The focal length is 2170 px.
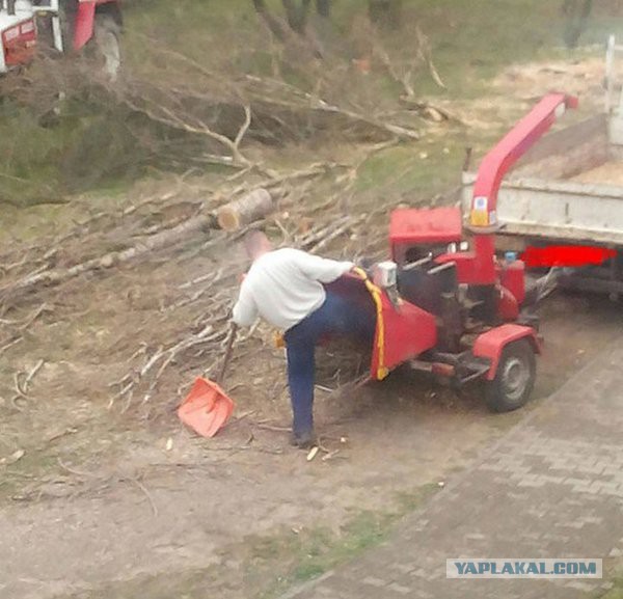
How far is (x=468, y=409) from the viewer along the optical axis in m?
12.8

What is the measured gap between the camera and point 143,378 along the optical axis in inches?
525

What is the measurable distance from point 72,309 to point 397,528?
5.82 m

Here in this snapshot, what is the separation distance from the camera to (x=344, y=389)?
42.4ft

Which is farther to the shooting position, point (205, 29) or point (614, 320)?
point (205, 29)

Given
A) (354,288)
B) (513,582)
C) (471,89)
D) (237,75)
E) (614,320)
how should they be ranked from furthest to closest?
(471,89) → (237,75) → (614,320) → (354,288) → (513,582)

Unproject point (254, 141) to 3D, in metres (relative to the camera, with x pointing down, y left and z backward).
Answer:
(-1.62, 0.58, -22.22)

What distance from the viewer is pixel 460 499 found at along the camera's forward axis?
10653mm

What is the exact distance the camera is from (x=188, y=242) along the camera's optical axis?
56.8ft

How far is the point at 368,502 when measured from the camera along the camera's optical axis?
10.8 m

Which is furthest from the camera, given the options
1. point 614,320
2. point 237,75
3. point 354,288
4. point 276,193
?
point 237,75

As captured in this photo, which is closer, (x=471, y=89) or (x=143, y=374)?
(x=143, y=374)

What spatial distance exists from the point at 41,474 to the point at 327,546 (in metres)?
2.17

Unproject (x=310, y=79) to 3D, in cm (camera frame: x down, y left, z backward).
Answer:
(-241, 1, -2371)

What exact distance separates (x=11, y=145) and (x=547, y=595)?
1272 centimetres

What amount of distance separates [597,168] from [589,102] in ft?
26.7

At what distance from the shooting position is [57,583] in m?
9.74

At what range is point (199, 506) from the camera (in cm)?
1089

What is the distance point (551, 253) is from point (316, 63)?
9887 mm

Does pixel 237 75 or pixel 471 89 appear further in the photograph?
pixel 471 89

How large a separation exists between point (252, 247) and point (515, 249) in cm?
361

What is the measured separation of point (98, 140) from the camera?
69.3ft

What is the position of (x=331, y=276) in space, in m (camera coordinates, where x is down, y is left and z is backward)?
(-0.12, -0.11, -11.45)
